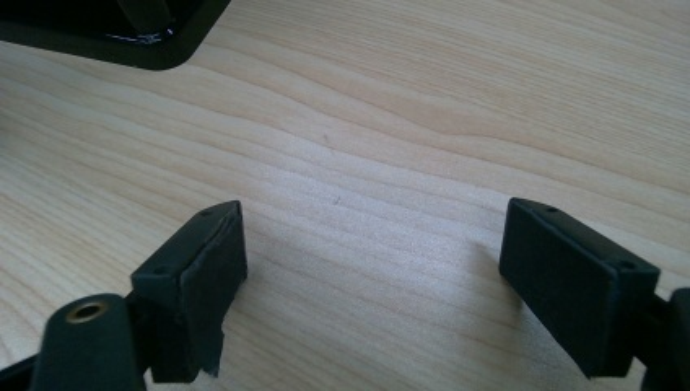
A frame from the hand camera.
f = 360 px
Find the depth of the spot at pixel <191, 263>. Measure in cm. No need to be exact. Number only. 6
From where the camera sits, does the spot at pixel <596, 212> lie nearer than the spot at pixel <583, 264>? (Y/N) N
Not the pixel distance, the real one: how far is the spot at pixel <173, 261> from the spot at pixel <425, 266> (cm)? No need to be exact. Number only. 7
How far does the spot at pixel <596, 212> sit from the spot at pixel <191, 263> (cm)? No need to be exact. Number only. 12
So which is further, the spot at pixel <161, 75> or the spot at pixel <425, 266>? spot at pixel <161, 75>
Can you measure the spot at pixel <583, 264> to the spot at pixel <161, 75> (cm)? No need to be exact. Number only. 16
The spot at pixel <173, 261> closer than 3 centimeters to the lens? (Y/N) N
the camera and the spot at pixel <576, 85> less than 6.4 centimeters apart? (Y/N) N
